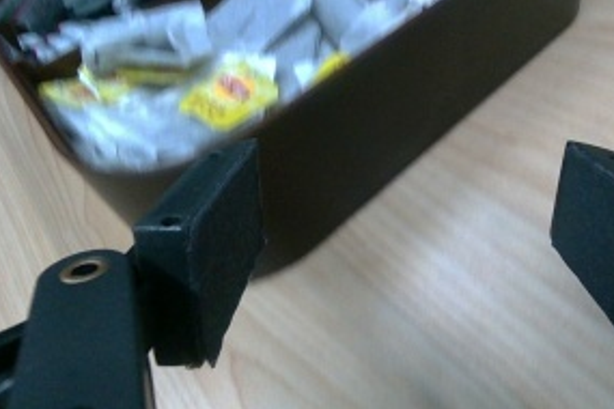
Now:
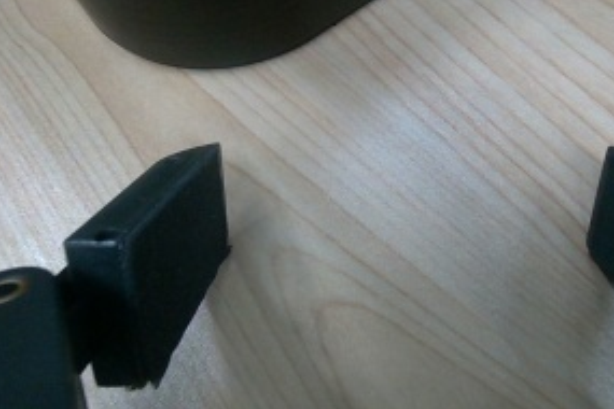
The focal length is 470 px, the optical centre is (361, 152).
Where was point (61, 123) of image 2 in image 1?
hidden
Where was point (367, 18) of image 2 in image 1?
[353, 226]
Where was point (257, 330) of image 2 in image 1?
out of view
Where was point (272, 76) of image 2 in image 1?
[285, 285]
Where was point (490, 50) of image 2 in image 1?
[448, 242]
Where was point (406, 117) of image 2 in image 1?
[385, 308]
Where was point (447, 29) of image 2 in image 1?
[414, 228]
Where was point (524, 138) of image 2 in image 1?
[479, 315]
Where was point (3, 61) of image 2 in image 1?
hidden
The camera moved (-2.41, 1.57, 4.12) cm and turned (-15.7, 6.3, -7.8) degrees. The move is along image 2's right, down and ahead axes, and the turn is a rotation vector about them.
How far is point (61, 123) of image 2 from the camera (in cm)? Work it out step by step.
In image 1: hidden, so can't triangulate
Estimated depth ≈ 11.5 cm
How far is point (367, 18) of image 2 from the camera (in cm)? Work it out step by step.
In image 1: (353, 226)
Lens distortion: small
With the camera's turn undone = (353, 226) rotated by (15.7, -6.3, 7.8) degrees = (300, 91)
Parallax in y = 91 - 18 = 73 px
Pixels from centre = 91 - 152 = -61 px
Depth = (focal length · move down - pixels from centre · move ahead) / parallax = (470 · 1.57 - (-61) · 4.12) / 73 = (737.9 - (-251.32)) / 73 = 989.22 / 73 = 13.6 cm
